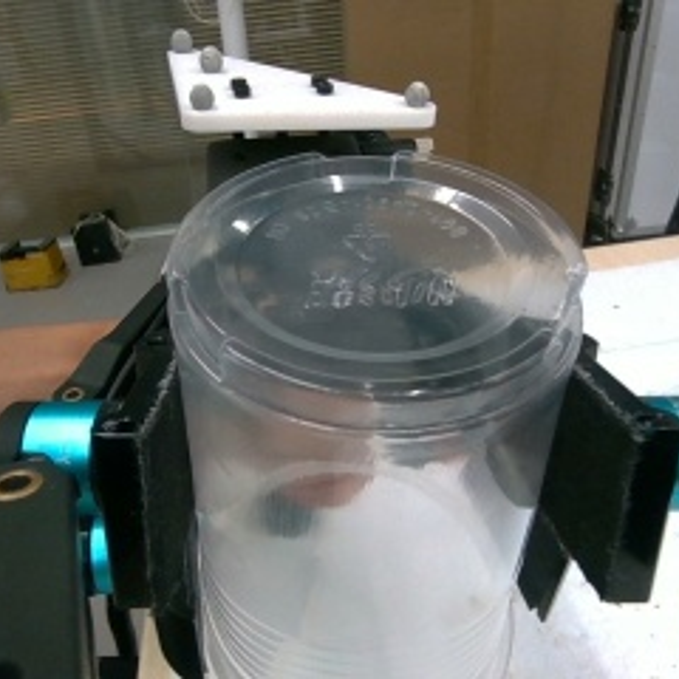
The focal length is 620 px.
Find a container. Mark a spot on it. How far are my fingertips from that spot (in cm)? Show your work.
Where the fingertips would meet: pixel (342, 374), depth ≈ 11.2 cm
Container: pixel (374, 275), depth ≈ 8.0 cm
Ahead = object depth - fingertip depth = 8.0 - 11.2 = -3.2 cm
Right of the fingertips ≈ 0.2 cm
Down from the fingertips ≈ -1.5 cm
Total distance = √(ahead² + right² + down²) = √((-3.2)² + 0.2² + (-1.5)²) = 3.5 cm
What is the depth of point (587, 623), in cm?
26.6
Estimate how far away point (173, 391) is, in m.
0.08
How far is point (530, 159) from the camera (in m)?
1.83
